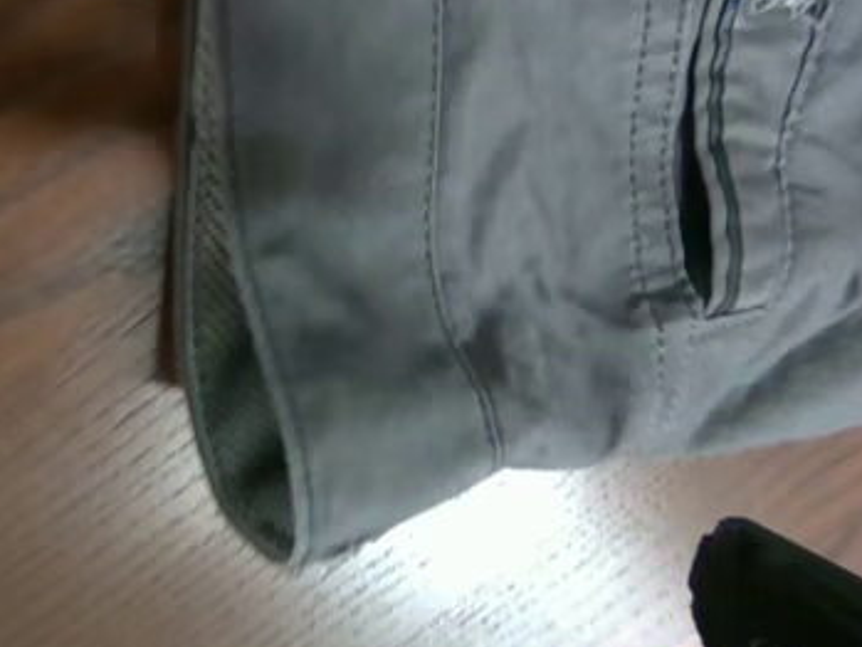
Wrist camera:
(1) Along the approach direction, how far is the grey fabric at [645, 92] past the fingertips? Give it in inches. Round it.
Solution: Around 4 in
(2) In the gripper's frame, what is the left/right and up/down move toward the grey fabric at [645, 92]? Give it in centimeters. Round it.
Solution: 7 cm right / 4 cm up
